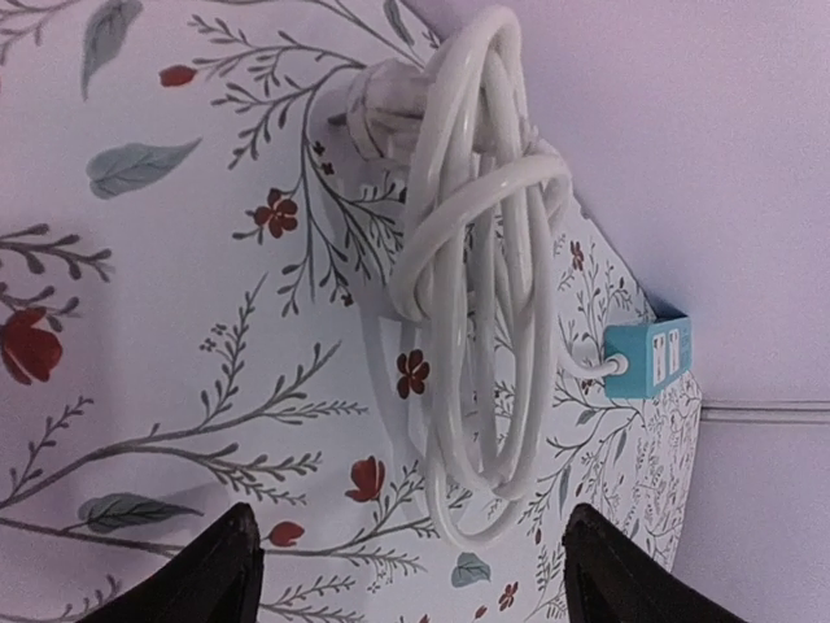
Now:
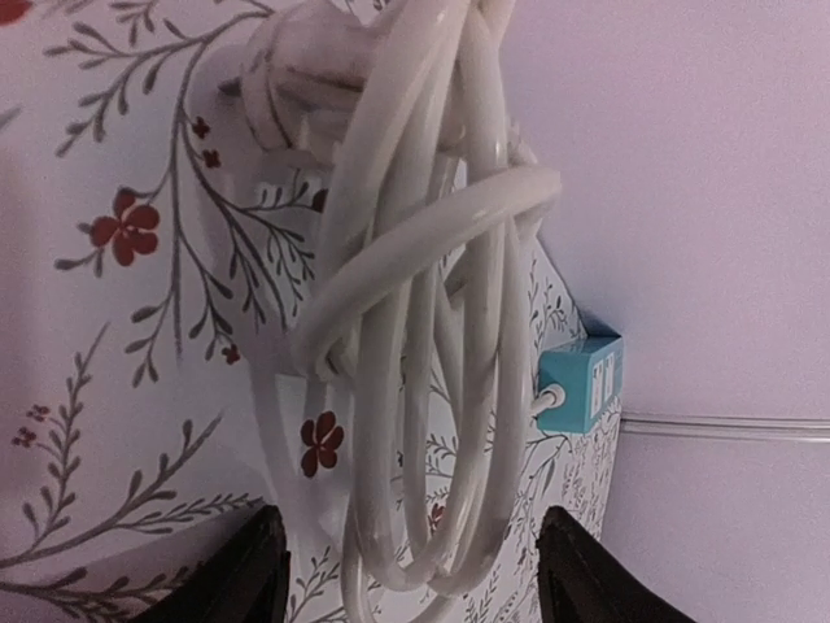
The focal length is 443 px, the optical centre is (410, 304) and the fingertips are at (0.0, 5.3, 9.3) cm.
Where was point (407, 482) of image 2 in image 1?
[481, 416]
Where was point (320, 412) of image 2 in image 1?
[411, 348]
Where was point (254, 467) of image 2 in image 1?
[363, 383]
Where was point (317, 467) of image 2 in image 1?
[409, 392]
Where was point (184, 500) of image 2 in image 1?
[312, 401]
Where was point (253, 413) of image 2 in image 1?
[362, 342]
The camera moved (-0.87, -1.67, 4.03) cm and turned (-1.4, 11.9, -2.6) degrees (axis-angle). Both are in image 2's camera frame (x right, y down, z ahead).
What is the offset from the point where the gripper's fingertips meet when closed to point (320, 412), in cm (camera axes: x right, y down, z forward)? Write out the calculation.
In image 1: (411, 348)
Lens distortion: small
Without the rotation = (411, 348) rotated by (1.4, -11.9, 2.6) degrees = (316, 336)
Shift in y = 336 - 412 = -76 px
Pixels from centre = 336 - 304 = 32 px
Depth = (focal length * move down - pixels from centre * move ahead) / shift = (443 * (-1.67) - 32 * 4.03) / (-76) = (-739.81 - 128.96) / (-76) = -868.77 / (-76) = 11.4 cm
Right of the camera = (x - centre x) * depth / focal length = (320 - 410) * 11.4 / 443 = -2.3 cm
Down from the camera = (y - centre y) * depth / focal length = (412 - 304) * 11.4 / 443 = 2.8 cm
Offset = (right, down, depth) - fingertips = (-2.3, 2.8, 11.4) - (0.0, 5.3, 9.3) = (-2.3, -2.5, 2.1) cm
Between the fingers? no
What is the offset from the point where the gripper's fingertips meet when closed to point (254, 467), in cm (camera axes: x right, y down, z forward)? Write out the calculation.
In image 1: (363, 383)
Lens distortion: too large to triangulate
Depth by eye: about 9.2 cm
Right of the camera: about -3.6 cm
Down from the camera: about 3.7 cm
Offset = (right, down, depth) - fingertips = (-3.6, 3.7, 9.2) - (0.0, 5.3, 9.3) = (-3.6, -1.6, -0.1) cm
Between the fingers? maybe
